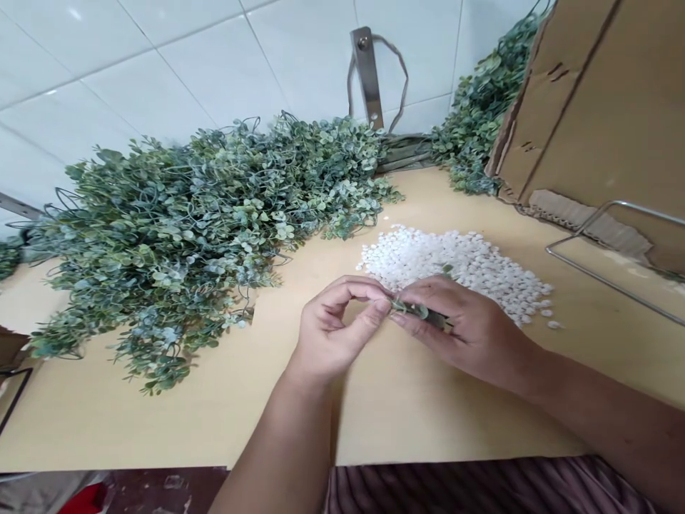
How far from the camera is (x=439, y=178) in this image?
1.434 ft

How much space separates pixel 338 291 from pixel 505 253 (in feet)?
0.784

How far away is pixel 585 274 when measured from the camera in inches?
9.65

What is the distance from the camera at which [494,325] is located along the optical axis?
146mm

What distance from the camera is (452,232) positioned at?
1.075 ft

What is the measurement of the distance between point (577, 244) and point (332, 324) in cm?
32.6

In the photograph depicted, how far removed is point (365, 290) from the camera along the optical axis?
18.0cm

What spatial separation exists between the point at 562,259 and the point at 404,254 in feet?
0.596

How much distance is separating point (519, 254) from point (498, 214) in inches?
4.02

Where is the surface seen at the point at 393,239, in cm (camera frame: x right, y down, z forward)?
(7.9, -3.6, 34.8)

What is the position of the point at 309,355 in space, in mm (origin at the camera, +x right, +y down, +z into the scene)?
(-25, 99, 169)

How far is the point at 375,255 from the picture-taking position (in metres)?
0.333

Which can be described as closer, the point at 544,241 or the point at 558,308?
the point at 558,308

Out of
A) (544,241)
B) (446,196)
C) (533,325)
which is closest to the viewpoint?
(533,325)

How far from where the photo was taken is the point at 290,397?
16.9 cm

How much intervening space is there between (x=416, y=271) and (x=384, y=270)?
4.1 cm

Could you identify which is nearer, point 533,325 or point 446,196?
point 533,325

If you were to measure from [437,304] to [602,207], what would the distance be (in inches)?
9.65

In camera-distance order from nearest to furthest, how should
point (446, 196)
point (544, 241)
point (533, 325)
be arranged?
point (533, 325) < point (544, 241) < point (446, 196)

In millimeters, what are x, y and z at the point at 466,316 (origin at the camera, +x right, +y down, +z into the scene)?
(84, 54, 150)

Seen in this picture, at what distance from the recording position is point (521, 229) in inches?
12.14

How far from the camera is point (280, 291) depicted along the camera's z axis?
33.7cm
